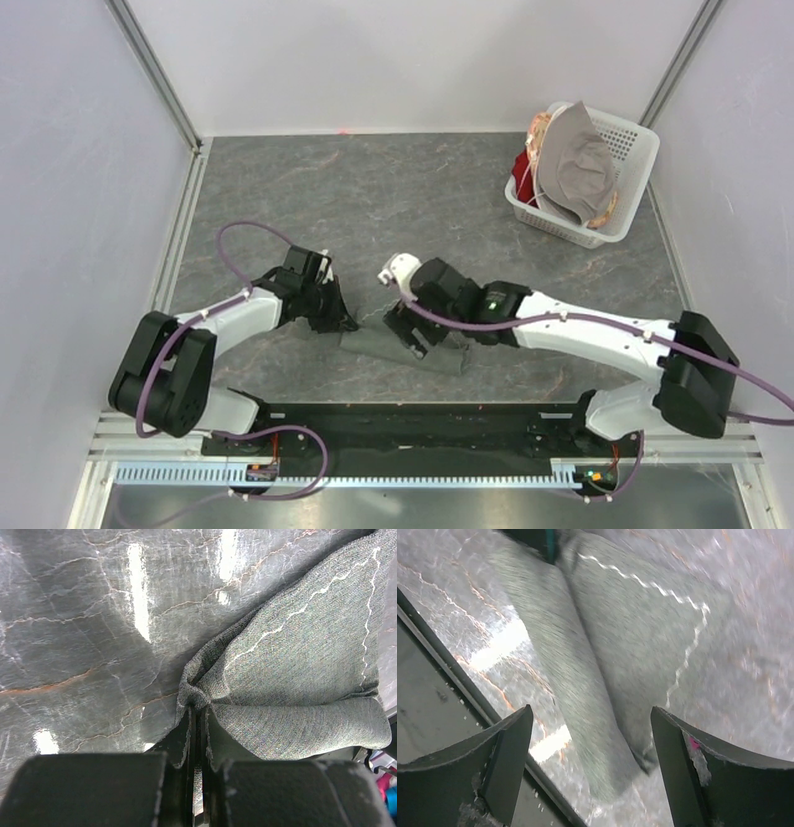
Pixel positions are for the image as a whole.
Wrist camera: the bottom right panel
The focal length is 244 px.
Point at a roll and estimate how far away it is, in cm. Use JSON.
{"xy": [595, 691], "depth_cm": 21.6}
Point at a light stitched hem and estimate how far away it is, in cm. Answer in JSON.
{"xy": [676, 597], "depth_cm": 23.9}
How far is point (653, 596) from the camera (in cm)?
24.0
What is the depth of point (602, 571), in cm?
23.9
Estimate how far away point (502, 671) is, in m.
0.258
